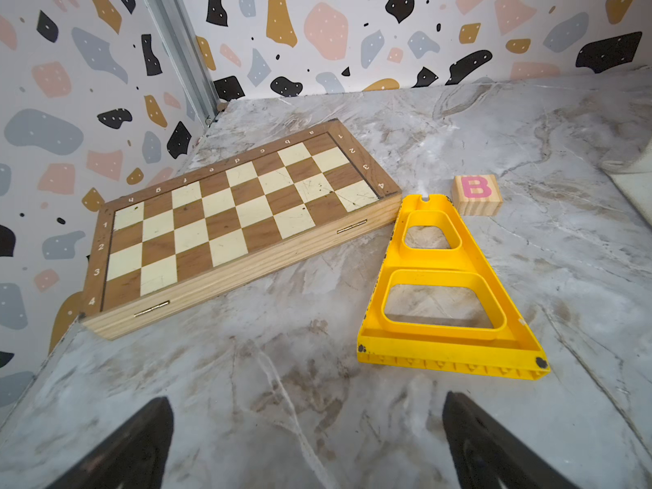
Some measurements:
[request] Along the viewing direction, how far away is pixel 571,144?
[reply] 10.9 inches.
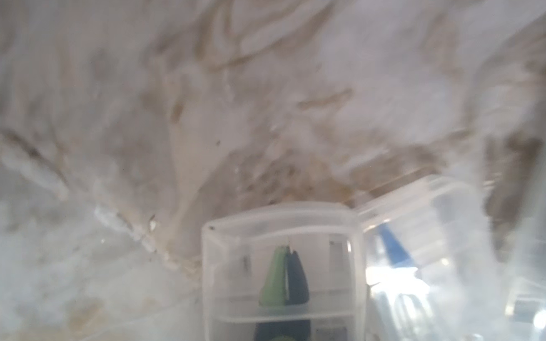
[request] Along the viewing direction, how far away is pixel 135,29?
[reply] 3.6 inches.
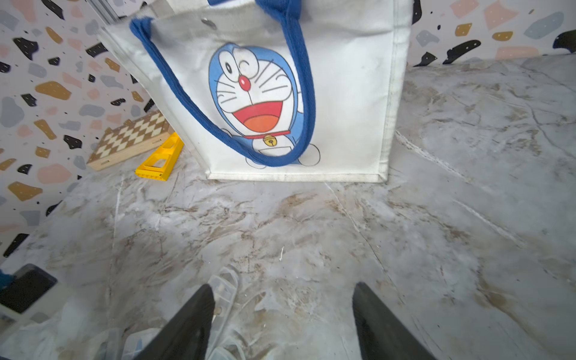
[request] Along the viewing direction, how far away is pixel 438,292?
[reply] 7.9 inches.
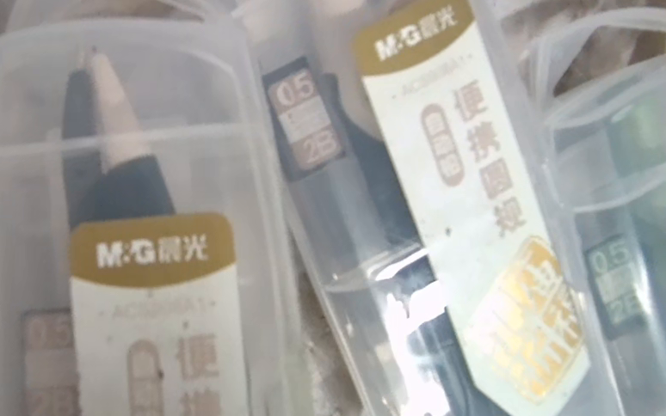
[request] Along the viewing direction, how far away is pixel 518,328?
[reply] 4.5 inches.
